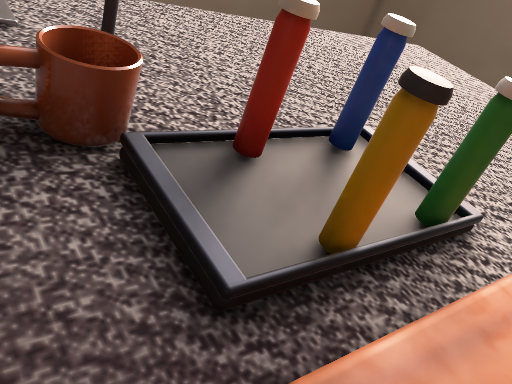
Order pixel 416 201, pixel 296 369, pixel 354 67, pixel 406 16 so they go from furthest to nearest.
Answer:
pixel 406 16 > pixel 354 67 > pixel 416 201 > pixel 296 369

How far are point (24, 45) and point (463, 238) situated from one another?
37.8 cm

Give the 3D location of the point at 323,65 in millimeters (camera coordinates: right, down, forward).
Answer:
(89, -167, 595)

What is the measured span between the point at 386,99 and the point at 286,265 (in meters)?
0.391

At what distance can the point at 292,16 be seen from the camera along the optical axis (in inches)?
10.37

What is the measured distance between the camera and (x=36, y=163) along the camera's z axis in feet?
0.829

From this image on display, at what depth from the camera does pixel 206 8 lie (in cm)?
214.9

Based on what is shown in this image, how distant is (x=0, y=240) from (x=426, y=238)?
249 millimetres

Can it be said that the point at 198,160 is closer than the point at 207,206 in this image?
No

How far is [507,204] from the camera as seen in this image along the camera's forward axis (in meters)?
0.422

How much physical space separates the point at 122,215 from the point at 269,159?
12.0 cm

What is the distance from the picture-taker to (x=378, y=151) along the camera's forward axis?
22.2 centimetres

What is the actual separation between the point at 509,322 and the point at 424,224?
8.9cm

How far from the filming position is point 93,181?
25.6 cm

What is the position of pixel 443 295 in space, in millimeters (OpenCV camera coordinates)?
(115, 64, 277)

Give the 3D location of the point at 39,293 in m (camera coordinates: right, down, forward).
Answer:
(-0.090, 0.042, 0.188)

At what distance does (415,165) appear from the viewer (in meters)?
0.378

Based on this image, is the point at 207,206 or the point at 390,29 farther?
the point at 390,29

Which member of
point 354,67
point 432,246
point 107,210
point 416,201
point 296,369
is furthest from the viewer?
point 354,67

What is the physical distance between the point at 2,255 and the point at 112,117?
10.8cm

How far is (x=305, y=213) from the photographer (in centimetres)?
28.2

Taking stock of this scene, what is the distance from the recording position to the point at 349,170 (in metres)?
0.349

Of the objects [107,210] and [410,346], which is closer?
[410,346]
